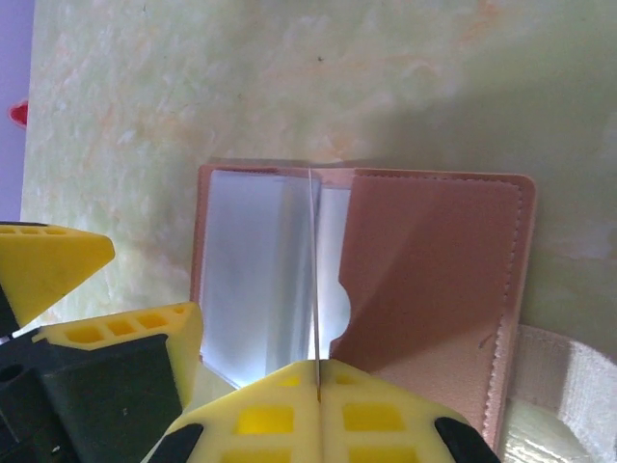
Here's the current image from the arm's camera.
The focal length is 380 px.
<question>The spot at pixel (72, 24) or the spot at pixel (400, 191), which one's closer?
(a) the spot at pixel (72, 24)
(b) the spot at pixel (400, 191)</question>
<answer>b</answer>
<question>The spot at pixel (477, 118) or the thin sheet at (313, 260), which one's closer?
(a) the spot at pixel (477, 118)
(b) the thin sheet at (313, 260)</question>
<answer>a</answer>
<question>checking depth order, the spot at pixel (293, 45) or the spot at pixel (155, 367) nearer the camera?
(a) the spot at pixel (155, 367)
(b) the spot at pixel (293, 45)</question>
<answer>a</answer>
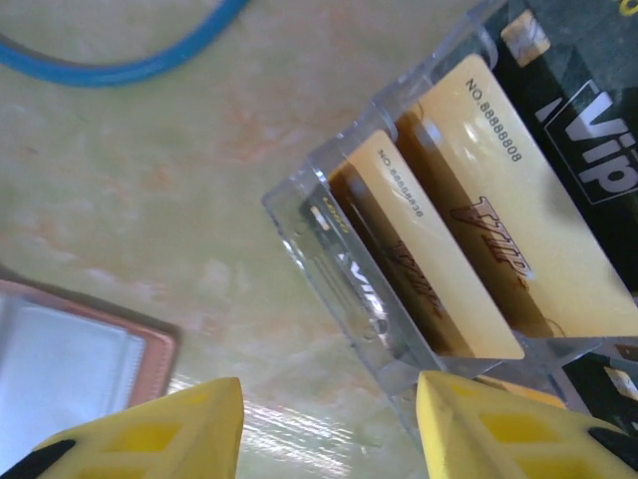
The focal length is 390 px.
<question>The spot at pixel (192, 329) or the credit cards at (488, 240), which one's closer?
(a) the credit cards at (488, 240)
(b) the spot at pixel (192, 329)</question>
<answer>a</answer>
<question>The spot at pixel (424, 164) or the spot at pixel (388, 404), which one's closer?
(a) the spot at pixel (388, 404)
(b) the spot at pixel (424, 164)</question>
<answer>b</answer>
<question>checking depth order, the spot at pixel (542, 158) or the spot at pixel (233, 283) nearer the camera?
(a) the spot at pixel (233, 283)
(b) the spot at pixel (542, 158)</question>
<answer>b</answer>
